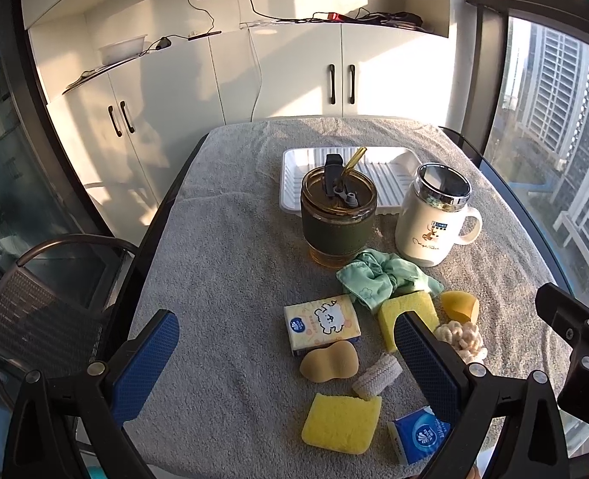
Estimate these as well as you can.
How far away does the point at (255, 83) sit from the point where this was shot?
approximately 69.0cm
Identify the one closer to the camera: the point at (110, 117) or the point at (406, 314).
the point at (406, 314)
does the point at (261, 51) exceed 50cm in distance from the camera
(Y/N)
Y
